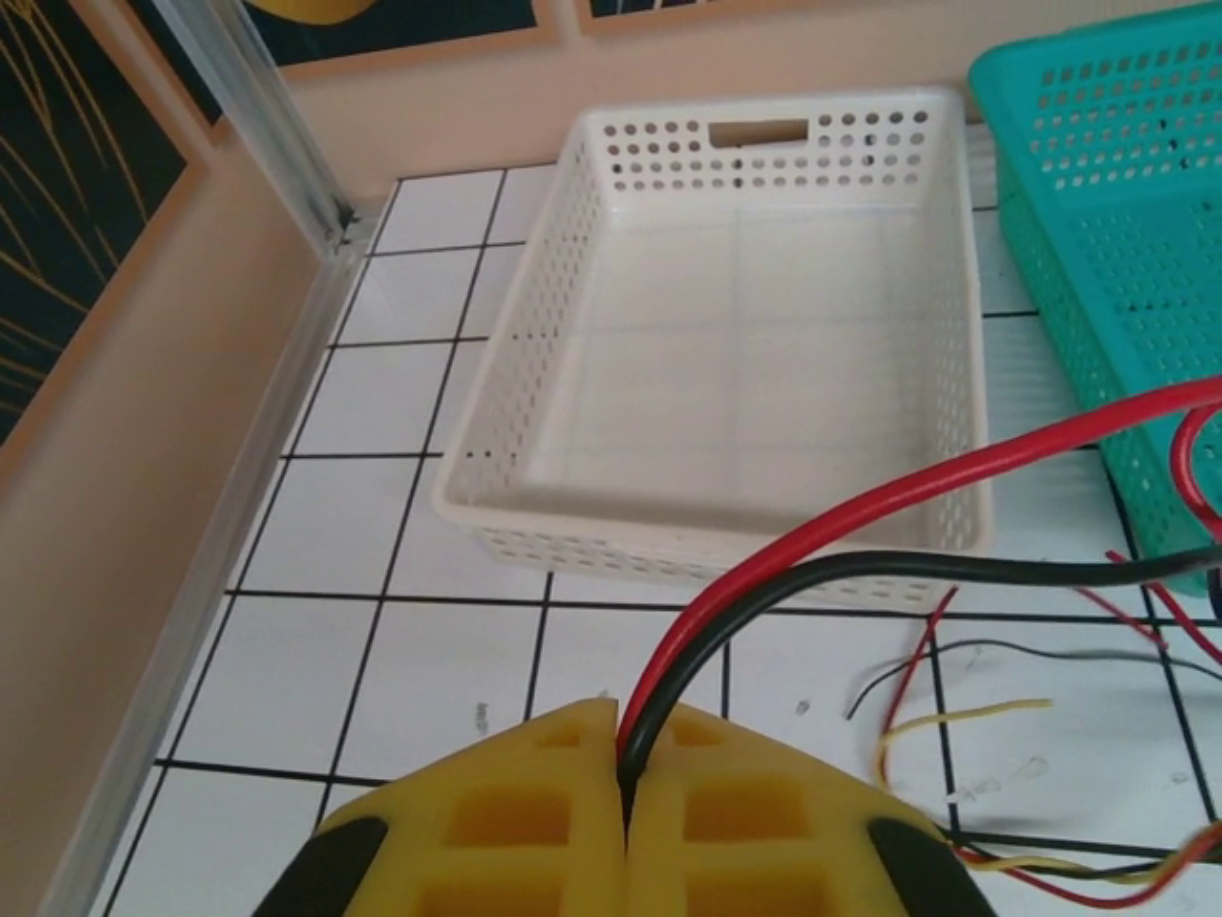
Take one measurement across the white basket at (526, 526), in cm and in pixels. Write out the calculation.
Physical span ≈ 25.5 cm
Opposite edges: (483, 356), (982, 326)
Span in the image = √((982 − 483)² + (356 − 326)²) = 500 px
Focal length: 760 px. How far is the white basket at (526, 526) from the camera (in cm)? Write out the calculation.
Distance = focal length × physical span / span in the image = 760 × 25.5 / 500 = 38.8 cm
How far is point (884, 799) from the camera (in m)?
0.07
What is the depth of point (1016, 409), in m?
0.43
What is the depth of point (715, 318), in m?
0.51
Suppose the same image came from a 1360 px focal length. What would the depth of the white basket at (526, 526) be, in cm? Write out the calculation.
Distance = focal length × physical span / span in the image = 1360 × 25.5 / 500 = 69.4 cm
